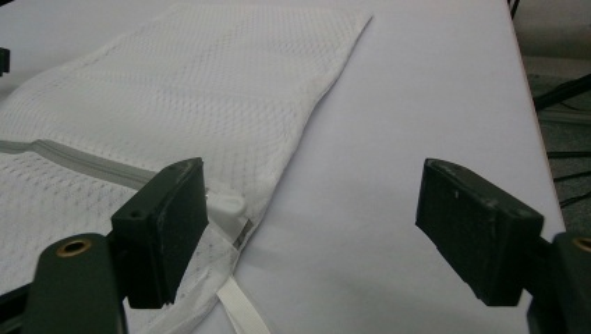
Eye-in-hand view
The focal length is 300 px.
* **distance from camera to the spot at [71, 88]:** 0.30 m
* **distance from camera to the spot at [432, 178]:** 0.09 m
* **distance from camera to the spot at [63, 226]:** 0.18 m
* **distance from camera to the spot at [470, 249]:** 0.08 m
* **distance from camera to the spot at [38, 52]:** 0.39 m
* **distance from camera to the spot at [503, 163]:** 0.17 m
